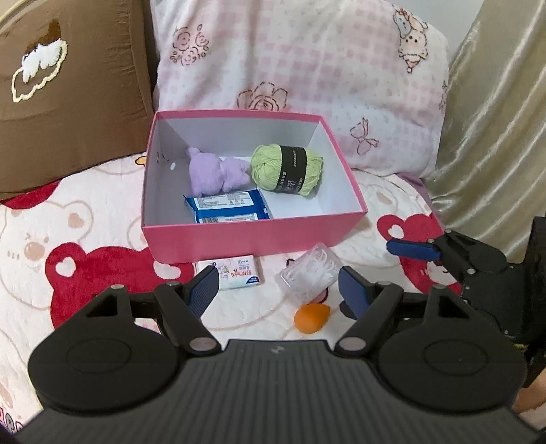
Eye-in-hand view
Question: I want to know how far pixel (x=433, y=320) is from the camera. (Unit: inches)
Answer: Maybe 2.4 inches.

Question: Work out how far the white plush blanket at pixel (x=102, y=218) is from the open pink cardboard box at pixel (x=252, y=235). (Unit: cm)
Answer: About 24.7 centimeters apart.

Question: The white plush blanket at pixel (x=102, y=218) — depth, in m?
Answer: 0.335 meters.

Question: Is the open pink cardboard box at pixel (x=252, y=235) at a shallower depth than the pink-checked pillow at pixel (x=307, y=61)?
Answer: Yes

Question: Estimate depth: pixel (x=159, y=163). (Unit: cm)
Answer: Pixel (x=159, y=163) sits about 39.6 centimeters away.

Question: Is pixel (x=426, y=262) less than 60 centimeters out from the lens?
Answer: Yes

